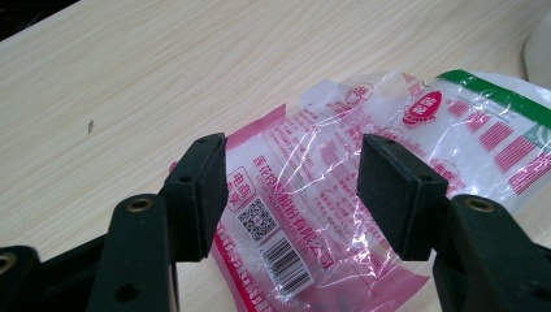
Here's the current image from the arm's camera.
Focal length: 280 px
> Cropping steadily from the right border, which object starts losing pixels first: the green strip or the barcode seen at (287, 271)?
The green strip
> Scanning the image left to right, which of the barcode or the green strip would the arm reach last?
The green strip
> If a banner gradually covered the image from the bottom up, which of the barcode or the green strip would be hidden first?
The barcode
